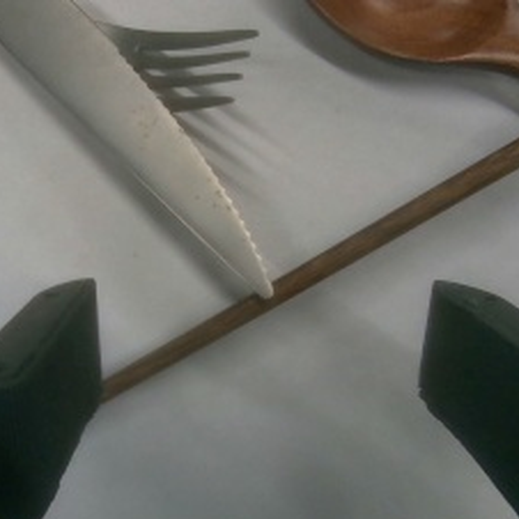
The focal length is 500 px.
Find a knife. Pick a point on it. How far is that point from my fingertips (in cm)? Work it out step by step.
Where the fingertips would meet: pixel (254, 305), depth ≈ 11.2 cm
Knife: pixel (49, 33), depth ≈ 12.6 cm
Ahead = object depth − fingertip depth = 12.6 − 11.2 = 1.4 cm
Right of the fingertips ≈ -5.1 cm
Down from the fingertips ≈ -6.8 cm
Total distance = √(ahead² + right² + down²) = √(1.4² + (-5.1)² + (-6.8)²) = 8.6 cm
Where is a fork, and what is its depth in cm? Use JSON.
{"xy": [143, 44], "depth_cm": 13.6}
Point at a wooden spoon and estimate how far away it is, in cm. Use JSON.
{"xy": [444, 31], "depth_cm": 12.1}
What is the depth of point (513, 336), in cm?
7.4
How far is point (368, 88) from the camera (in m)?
0.133
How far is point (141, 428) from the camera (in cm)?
12.8
